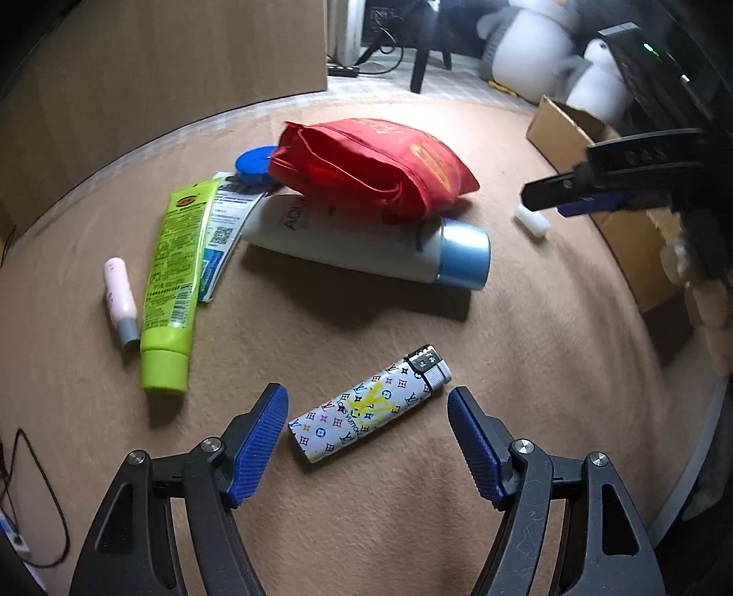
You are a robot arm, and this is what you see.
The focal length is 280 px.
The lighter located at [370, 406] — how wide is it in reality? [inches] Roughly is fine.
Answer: 1 in
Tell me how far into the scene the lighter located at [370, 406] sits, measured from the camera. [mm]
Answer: 124 mm
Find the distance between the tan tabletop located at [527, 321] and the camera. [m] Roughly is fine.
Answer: 0.16 m
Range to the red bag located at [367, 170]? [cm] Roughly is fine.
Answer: 12 cm
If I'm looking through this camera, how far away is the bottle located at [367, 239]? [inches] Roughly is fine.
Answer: 6 in
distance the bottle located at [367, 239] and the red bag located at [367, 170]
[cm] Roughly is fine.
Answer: 4 cm
